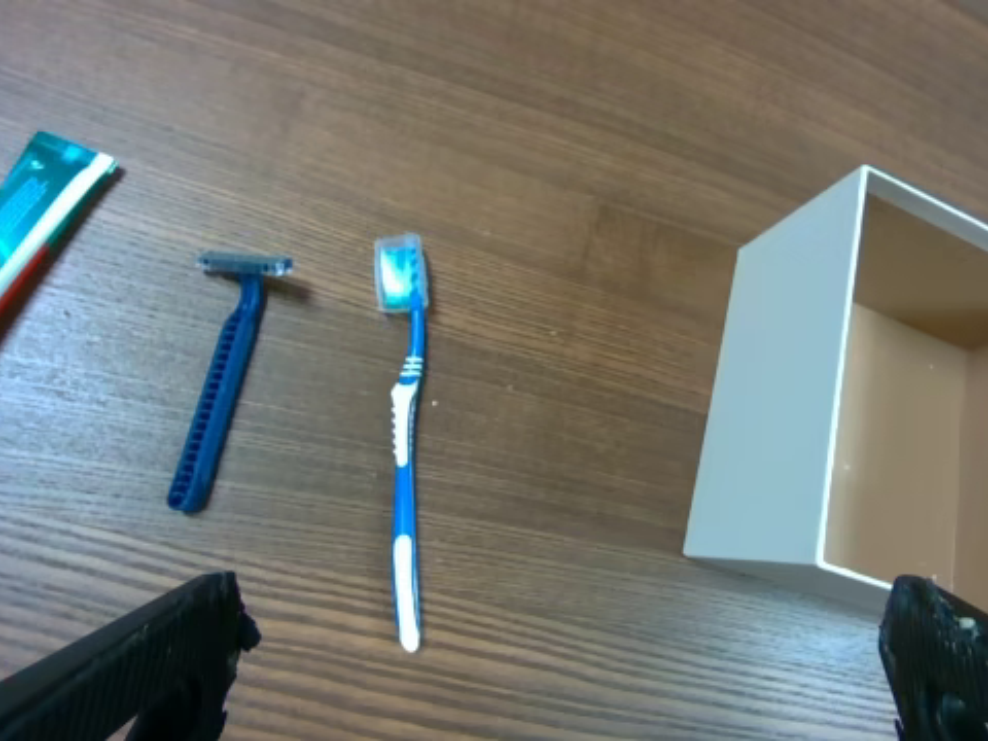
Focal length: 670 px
If the gripper moves 0.09m in the direction it points, is it still short of the teal toothpaste tube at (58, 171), or not?
yes
Is the blue razor at (196, 472) on the left or right of the gripper as seen in the photo?
left
Do we move right or left to line up with the teal toothpaste tube?
left
Left or right: which way must the jaws travel to line up with the blue-and-white toothbrush?
left
Find how much the teal toothpaste tube is above or below the end effector axis, per the wrist camera.
up 0.026m
How far in the gripper's pointing direction does the blue razor at (196, 472) lie beyond the fingertips?
0.153m
